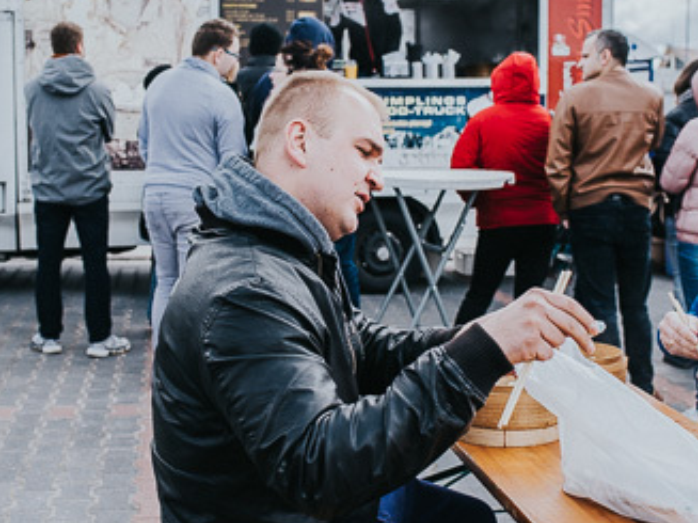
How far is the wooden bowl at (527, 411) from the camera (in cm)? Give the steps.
Opposite edges: (462, 435), (627, 376)
Actual size ≈ 39.7 cm
Size in pixels = √((627 − 462)² + (435 − 376)²) = 175 px
Focal length ≈ 1010 px
Distance = focal length × actual size ÷ size in pixels = 1010 × 39.7 ÷ 175 = 229.1 cm
